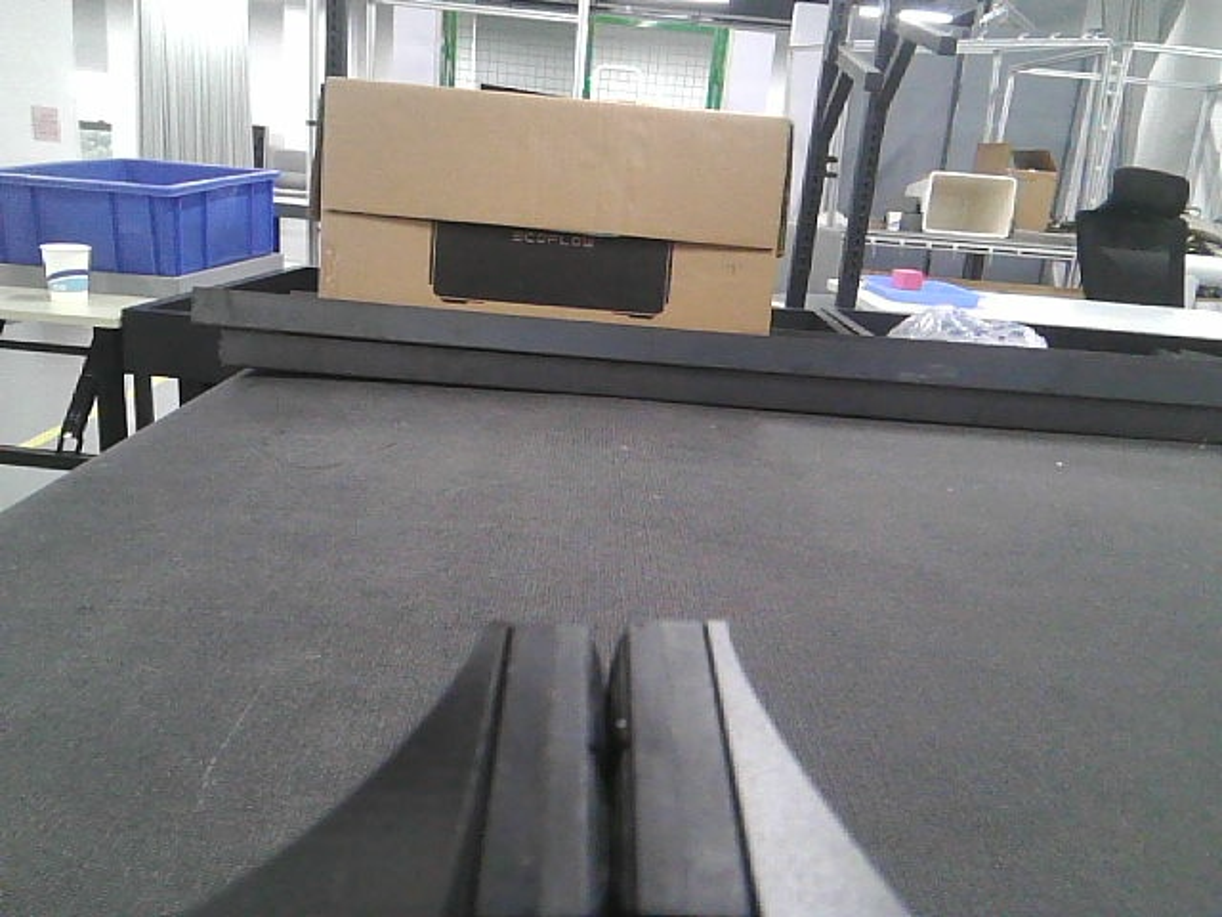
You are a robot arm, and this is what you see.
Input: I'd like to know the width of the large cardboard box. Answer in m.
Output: 0.2 meters
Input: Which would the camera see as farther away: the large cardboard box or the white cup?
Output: the white cup
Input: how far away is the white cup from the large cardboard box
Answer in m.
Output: 0.9 meters
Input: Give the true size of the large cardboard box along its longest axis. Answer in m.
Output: 0.5 meters
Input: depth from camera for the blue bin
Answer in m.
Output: 1.4 meters
